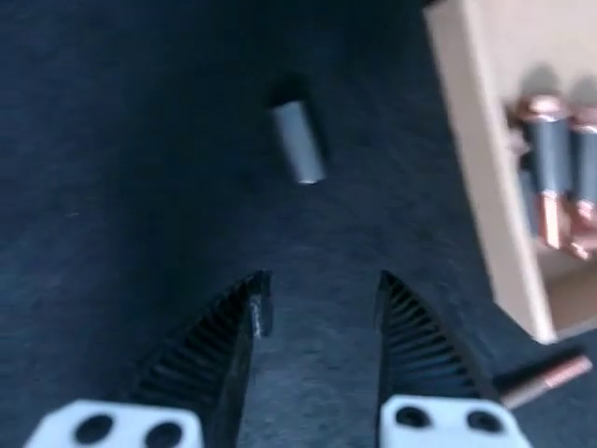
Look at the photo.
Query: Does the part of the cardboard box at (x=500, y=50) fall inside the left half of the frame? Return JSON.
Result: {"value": "no"}
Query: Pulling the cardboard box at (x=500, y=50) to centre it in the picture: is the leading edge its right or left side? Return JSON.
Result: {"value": "left"}
